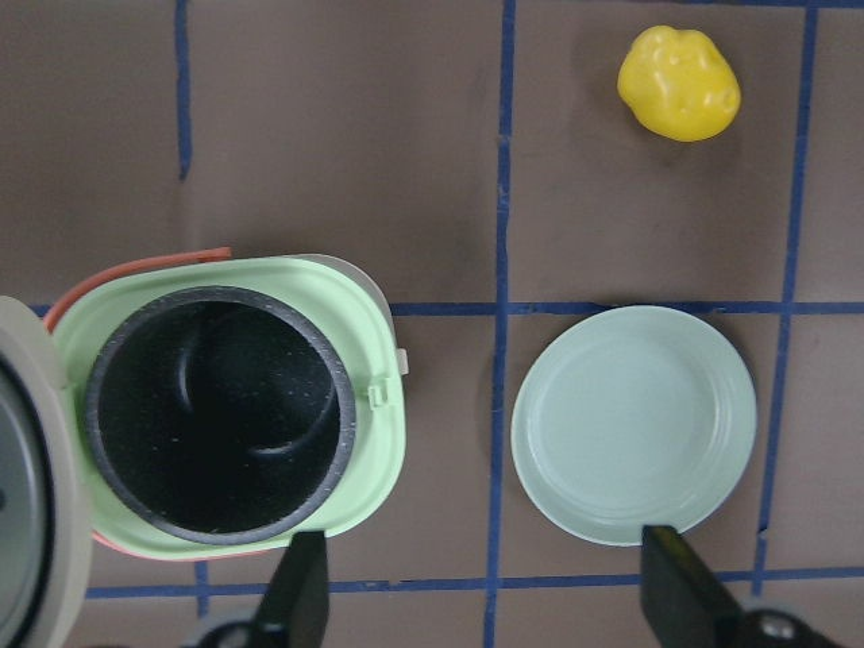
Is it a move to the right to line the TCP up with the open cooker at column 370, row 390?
no
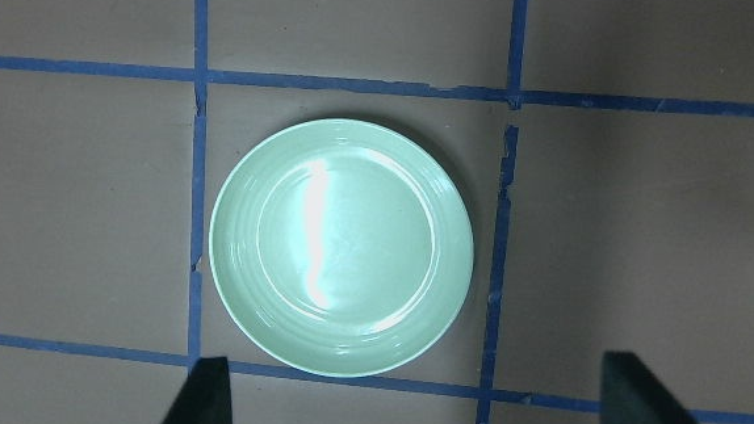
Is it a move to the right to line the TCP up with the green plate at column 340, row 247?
no
